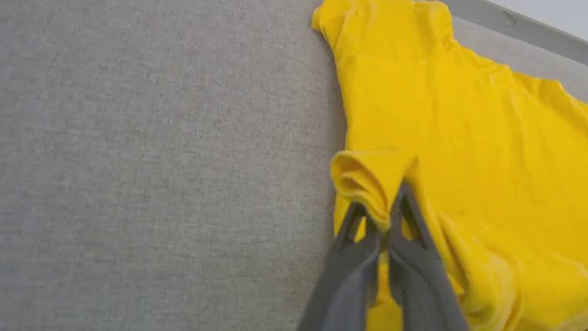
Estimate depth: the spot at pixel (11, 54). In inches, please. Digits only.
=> 9.0
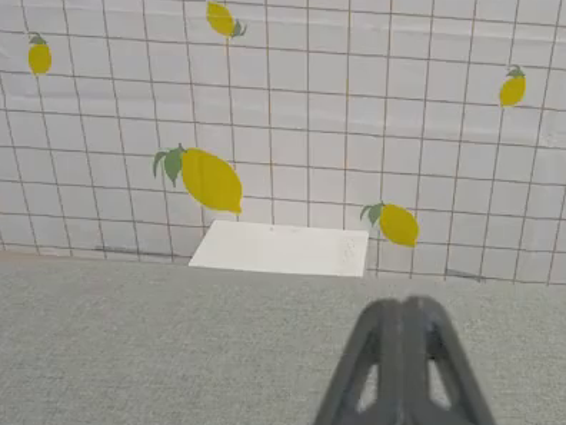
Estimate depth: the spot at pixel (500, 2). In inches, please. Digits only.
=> 32.6
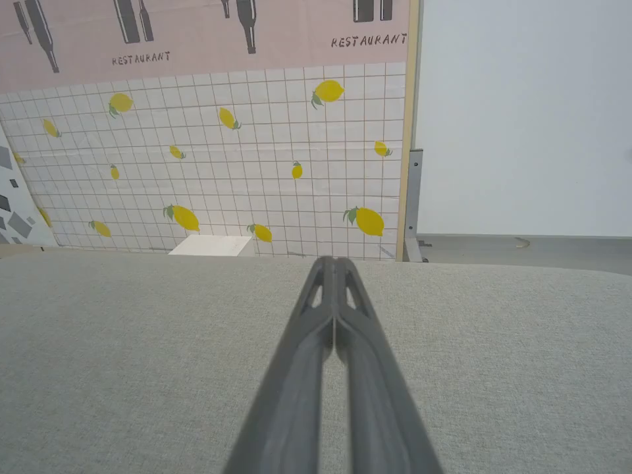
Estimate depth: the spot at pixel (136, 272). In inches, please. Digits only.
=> 18.6
